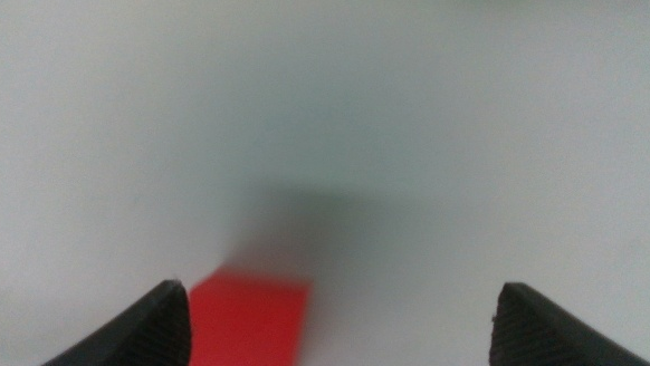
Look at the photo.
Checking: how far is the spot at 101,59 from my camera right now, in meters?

0.258

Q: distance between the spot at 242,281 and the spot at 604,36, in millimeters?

220

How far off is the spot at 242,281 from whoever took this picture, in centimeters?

25.3

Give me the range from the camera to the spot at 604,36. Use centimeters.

26.1

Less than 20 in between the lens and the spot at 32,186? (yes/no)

yes

